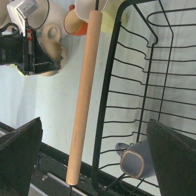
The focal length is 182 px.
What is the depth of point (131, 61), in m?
0.426
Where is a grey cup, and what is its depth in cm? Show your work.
Location: (135, 162)
Endpoints: (132, 144), (139, 179)
Span in the image = sqrt((139 - 132)**2 + (179 - 144)**2) = 36 px
Physical span ~ 5.6 cm
Distance from the camera = focal length * physical span / span in the image = 182 * 5.6 / 36 = 28.3 cm
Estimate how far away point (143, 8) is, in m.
0.412
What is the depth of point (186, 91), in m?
0.360
